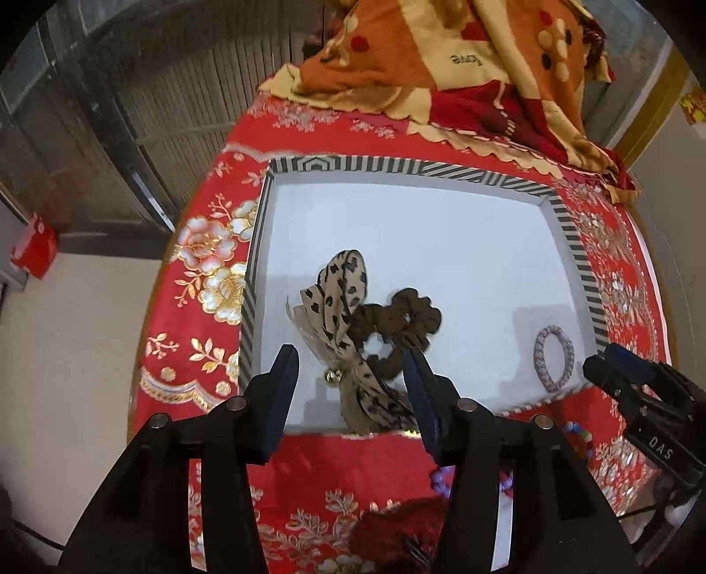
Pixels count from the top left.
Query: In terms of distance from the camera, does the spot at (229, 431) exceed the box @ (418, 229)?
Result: No.
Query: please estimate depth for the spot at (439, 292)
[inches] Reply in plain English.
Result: The estimated depth of the spot at (439, 292) from the camera is 8.7 inches.
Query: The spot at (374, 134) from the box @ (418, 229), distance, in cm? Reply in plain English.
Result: Measured point to point, the spot at (374, 134) and the box @ (418, 229) are 16.0 centimeters apart.
